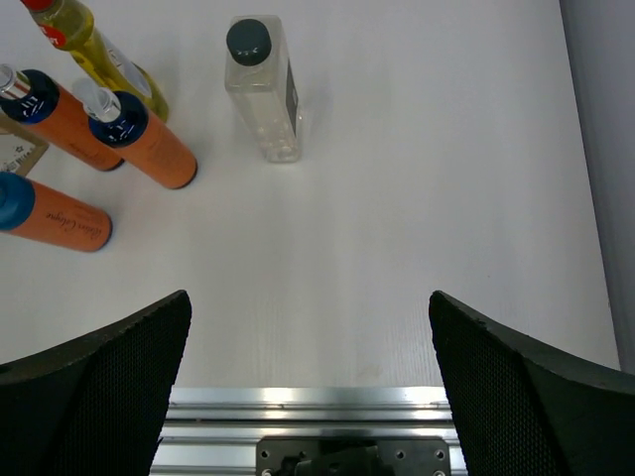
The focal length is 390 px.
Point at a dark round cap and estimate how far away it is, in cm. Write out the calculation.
Position in the image: (248, 35)
Opposite edges: (239, 22), (259, 63)
Span in the image = sqrt((259 - 239)**2 + (63 - 22)**2) = 46 px
Actual span ~ 3.6 cm
Distance = focal length * actual span / span in the image = 390 * 3.6 / 46 = 30.5 cm
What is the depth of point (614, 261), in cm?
45.1
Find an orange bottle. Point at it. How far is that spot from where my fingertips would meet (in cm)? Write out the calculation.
Where the fingertips would meet: at (307, 294), depth ~ 14.9 cm
Orange bottle: at (38, 213), depth ~ 36.6 cm
Ahead = object depth - fingertip depth = 36.6 - 14.9 = 21.7 cm
Right of the fingertips ~ -26.2 cm
Down from the fingertips ~ -4.7 cm
Straight-line distance = sqrt(ahead**2 + right**2 + down**2) = sqrt(21.7**2 + (-26.2)**2 + (-4.7)**2) = 34.3 cm
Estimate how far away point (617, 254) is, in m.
0.451
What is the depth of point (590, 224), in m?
0.439
